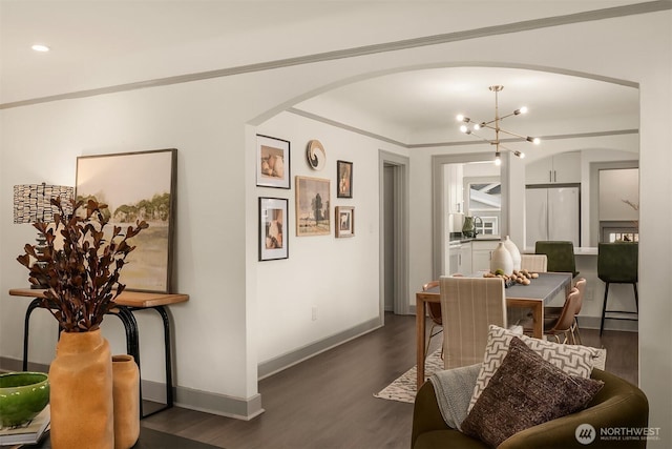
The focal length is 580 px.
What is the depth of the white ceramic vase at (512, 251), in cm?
496.9
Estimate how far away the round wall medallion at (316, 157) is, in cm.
547.3
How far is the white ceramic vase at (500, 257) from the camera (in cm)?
473.8
